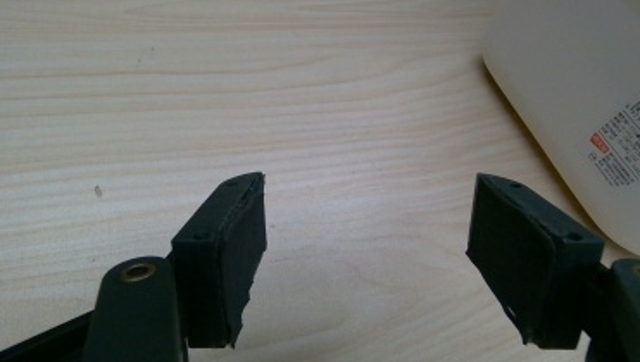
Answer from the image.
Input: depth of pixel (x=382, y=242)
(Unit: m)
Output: Maybe 0.159 m.
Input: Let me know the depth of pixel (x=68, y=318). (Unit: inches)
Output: Roughly 5.0 in from the viewpoint.
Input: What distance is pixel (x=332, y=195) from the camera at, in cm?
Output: The camera is 16.8 cm from pixel (x=332, y=195).
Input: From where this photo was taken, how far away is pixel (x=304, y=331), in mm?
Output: Somewhere near 135 mm.
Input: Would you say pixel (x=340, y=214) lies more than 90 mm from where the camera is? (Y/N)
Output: Y
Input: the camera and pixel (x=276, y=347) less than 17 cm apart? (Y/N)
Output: Y
